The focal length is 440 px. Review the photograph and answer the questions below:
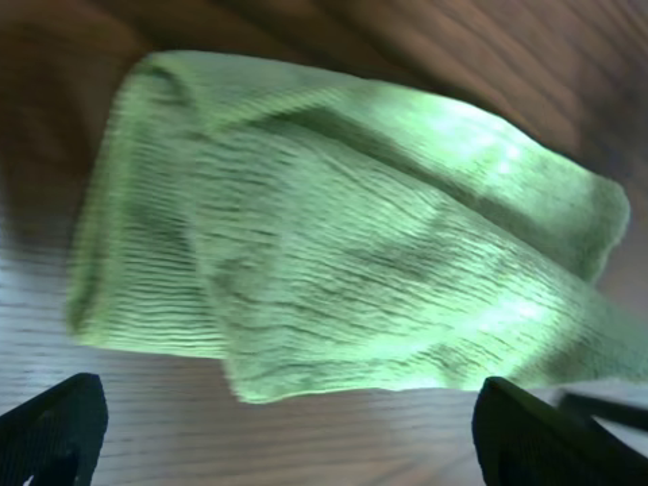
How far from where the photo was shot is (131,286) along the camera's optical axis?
124 millimetres

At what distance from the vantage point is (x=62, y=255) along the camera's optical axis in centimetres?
12.5

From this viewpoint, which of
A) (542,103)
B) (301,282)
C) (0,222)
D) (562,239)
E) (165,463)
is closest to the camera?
(0,222)

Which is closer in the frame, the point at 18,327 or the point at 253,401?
the point at 18,327

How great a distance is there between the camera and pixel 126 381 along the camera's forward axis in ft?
0.500

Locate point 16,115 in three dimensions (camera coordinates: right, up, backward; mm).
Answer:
(-80, 33, -107)

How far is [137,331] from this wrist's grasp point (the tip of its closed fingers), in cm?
5.9

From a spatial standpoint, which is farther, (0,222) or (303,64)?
(303,64)

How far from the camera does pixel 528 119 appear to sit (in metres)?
0.216

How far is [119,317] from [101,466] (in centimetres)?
7.7

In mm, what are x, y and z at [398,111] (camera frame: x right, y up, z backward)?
(27, 48, -161)

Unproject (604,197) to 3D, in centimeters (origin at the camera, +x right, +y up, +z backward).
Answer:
(15.9, 2.6, -26.3)

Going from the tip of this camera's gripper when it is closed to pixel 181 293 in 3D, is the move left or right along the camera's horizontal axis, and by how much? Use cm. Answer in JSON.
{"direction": "left", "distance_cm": 3.5}

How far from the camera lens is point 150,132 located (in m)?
0.119

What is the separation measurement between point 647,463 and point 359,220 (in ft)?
0.325

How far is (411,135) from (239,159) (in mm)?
73

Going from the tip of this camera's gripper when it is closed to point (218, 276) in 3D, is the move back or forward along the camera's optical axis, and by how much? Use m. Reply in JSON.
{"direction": "forward", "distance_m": 0.038}

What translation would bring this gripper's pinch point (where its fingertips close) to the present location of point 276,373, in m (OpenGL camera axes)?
(-0.008, -0.012, -0.058)

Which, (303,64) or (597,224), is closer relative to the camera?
(303,64)

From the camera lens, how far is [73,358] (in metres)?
0.139

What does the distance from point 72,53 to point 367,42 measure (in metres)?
0.095

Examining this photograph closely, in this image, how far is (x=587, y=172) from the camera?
9.80 inches

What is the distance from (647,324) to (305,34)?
409mm

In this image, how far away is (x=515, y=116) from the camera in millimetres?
210

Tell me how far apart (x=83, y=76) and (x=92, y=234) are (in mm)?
44

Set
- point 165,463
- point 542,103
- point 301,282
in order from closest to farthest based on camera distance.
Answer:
point 301,282 → point 165,463 → point 542,103

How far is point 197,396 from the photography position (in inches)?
6.77
